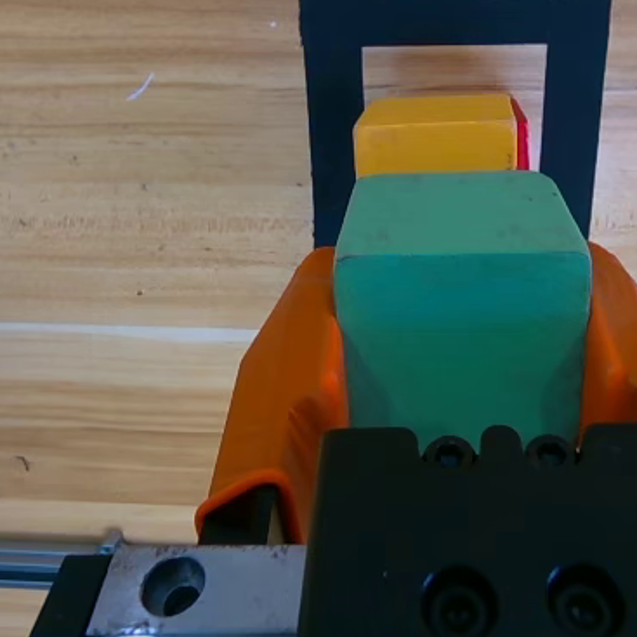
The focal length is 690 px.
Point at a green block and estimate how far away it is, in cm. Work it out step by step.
Pixel: (460, 268)
Edge pixels: (337, 309), (589, 309)
Apparent size = 589 - 337 = 252 px
Physical size ≈ 4.3 cm
Distance from the camera = focal length * physical size / apparent size = 690 * 4.3 / 252 = 11.8 cm
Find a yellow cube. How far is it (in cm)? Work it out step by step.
Pixel: (434, 134)
Edge pixels: (354, 138), (517, 130)
Apparent size = sqrt((517 - 354)^2 + (138 - 130)^2) = 163 px
Physical size ≈ 3.9 cm
Distance from the camera = focal length * physical size / apparent size = 690 * 3.9 / 163 = 16.5 cm
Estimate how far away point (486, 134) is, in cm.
16.1
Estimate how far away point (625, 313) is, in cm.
11.6
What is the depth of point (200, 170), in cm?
25.2
